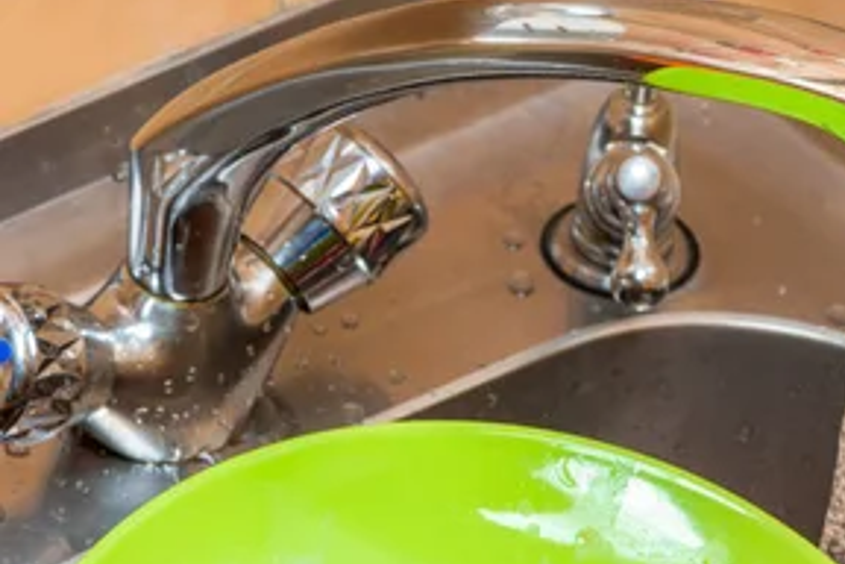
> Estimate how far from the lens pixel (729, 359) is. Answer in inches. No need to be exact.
44
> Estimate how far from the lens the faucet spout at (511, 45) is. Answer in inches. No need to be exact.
36
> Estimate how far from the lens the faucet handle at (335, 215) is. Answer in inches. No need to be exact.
39
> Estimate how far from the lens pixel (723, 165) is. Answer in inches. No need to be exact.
46
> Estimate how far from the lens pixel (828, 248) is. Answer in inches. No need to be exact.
46
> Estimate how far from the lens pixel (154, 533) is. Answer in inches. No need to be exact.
38
